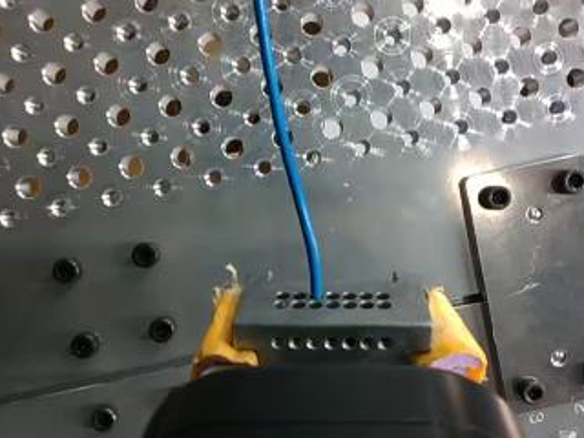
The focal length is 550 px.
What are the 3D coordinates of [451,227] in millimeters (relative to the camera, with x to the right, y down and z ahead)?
(65, 3, 221)

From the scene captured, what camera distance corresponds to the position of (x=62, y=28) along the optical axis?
216mm

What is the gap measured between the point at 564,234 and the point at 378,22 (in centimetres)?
11.3

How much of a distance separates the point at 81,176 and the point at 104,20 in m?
0.060

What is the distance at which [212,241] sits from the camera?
221 mm

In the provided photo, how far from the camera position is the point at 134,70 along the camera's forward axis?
0.217 metres

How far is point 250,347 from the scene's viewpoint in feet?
0.361

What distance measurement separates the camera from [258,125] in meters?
0.218

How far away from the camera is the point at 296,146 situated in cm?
21.9

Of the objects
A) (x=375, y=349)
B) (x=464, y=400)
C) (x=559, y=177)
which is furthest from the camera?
(x=559, y=177)

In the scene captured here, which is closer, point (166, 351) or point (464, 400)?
point (464, 400)

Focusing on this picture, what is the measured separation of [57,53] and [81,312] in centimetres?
10.0

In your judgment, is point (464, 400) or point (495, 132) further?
point (495, 132)

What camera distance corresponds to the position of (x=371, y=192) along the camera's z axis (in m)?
0.220

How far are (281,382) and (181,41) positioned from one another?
16.9 cm

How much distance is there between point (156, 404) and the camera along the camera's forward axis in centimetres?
22.4

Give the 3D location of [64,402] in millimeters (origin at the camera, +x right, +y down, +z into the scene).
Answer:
(-90, 73, 224)
